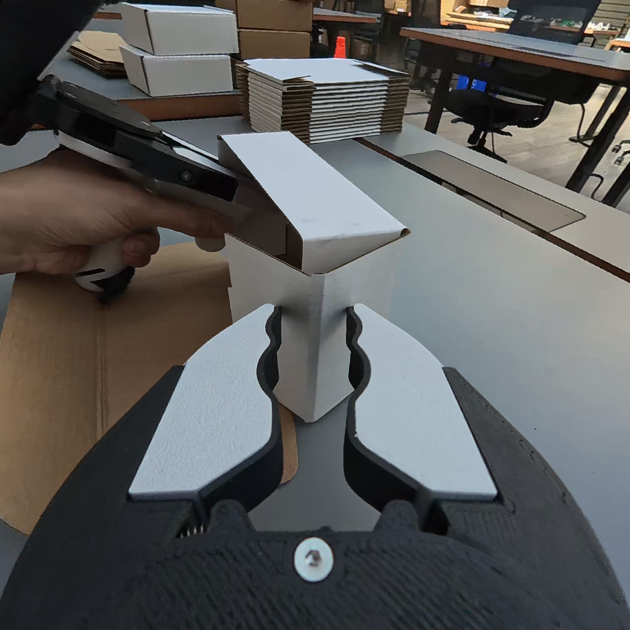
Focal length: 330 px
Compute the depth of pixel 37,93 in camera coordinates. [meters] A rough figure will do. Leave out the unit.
0.16

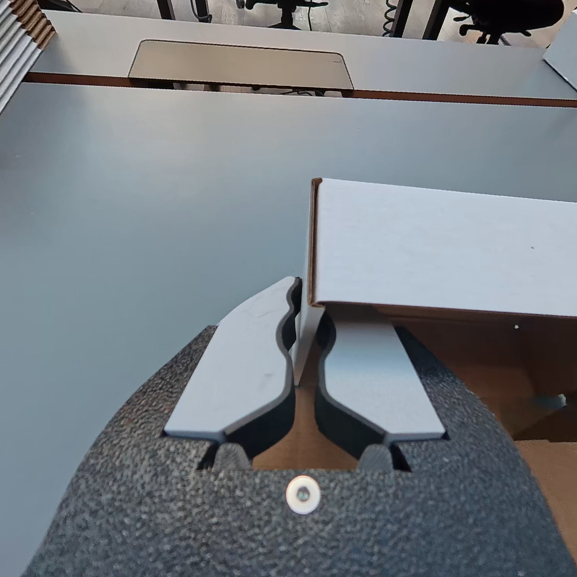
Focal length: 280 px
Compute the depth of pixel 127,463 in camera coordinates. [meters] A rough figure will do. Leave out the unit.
0.06

